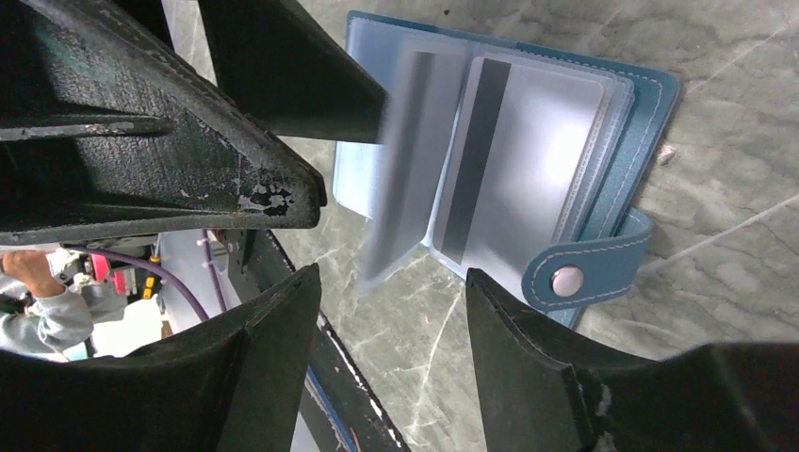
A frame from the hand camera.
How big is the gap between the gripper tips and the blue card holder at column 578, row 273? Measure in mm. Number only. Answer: 66
